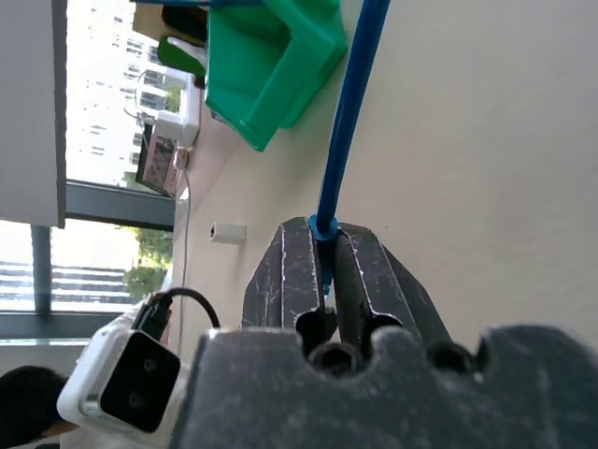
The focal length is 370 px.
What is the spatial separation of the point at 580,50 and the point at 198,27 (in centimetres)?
47.8

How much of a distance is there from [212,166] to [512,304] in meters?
0.514

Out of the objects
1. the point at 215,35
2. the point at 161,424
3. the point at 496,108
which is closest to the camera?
the point at 496,108

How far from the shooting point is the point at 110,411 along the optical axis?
17.3 centimetres

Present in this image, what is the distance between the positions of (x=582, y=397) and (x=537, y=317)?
0.330 ft

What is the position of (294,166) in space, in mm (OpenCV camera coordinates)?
(1, -52, 325)

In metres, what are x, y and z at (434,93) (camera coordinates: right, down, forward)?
(0.072, -0.068, 0.188)

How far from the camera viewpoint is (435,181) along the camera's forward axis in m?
0.179

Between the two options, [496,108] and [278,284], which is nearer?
[278,284]

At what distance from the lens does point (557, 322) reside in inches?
4.74

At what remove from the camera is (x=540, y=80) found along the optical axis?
0.139 metres

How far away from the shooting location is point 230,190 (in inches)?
19.11

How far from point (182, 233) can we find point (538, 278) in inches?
25.95

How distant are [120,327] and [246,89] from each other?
23.3cm

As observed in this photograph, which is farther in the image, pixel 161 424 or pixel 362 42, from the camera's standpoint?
pixel 161 424

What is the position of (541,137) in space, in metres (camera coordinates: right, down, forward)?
(0.093, -0.032, 0.136)

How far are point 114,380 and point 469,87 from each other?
0.715ft

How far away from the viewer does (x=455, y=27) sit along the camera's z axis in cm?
18.0

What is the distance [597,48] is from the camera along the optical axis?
12.4 cm

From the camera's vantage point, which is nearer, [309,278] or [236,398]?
[236,398]

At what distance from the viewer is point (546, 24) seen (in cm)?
14.0

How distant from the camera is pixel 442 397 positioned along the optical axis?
4.1 cm

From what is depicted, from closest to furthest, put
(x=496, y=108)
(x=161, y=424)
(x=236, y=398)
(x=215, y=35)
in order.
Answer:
(x=236, y=398)
(x=496, y=108)
(x=161, y=424)
(x=215, y=35)
